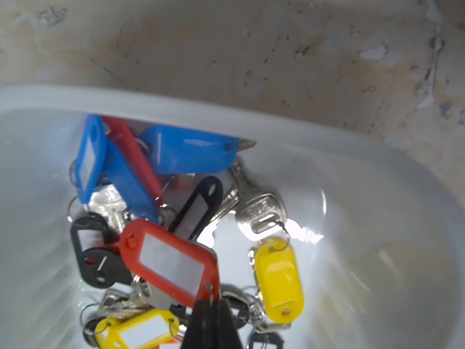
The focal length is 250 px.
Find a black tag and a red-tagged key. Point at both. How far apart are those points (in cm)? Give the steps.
Black tag: pixel (193, 218), depth ≈ 12.7 cm
Red-tagged key: pixel (122, 135), depth ≈ 11.3 cm
Difference across the image ≈ 4.9 cm
Depth difference = 12.7 - 11.3 = 1.4 cm
Total distance = √(difference across the image² + depth difference²) = √(4.9² + 1.4²) = 5.1 cm
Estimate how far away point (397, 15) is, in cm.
10.2
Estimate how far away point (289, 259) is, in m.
0.134
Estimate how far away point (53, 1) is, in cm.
11.4
